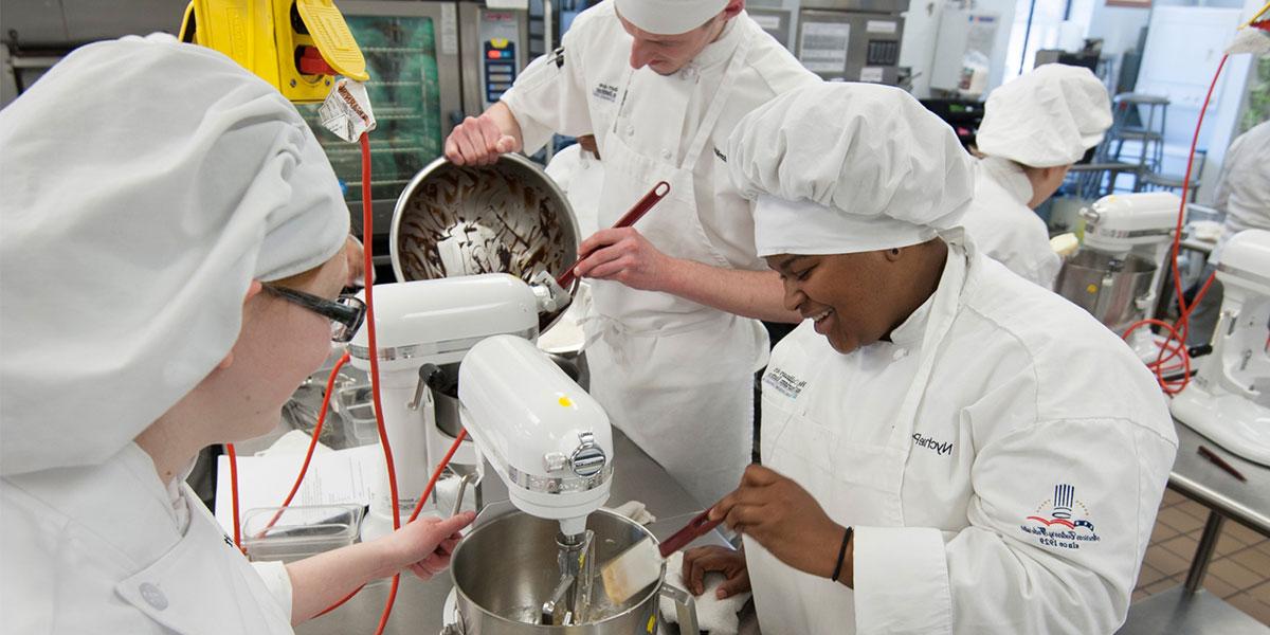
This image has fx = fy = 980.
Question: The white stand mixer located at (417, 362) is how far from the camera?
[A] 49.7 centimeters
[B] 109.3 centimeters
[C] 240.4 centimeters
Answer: [B] 109.3 centimeters

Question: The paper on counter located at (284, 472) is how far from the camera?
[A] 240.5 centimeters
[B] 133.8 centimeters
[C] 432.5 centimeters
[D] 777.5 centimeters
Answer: [B] 133.8 centimeters

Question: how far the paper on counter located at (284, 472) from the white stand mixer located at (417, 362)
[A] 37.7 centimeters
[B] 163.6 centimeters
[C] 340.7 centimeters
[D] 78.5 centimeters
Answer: [A] 37.7 centimeters

